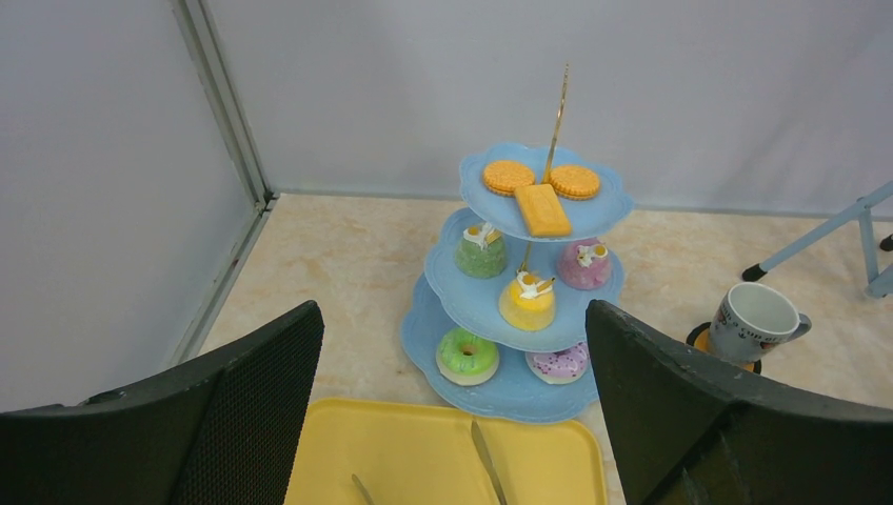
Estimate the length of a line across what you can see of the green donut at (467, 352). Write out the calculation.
Actual size ≈ 6.2 cm
Edges: (440, 342), (492, 367)
Size in the image = √((492 - 440)² + (367 - 342)²) = 58 px
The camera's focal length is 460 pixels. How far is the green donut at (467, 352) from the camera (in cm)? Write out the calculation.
Distance = focal length · actual size / size in the image = 460 · 6.2 / 58 = 49.2 cm
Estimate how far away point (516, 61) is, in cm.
60.5
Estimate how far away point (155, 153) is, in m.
0.53
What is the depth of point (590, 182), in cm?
41.2
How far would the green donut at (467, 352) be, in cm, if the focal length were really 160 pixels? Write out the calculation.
Distance = focal length · actual size / size in the image = 160 · 6.2 / 58 = 17.1 cm
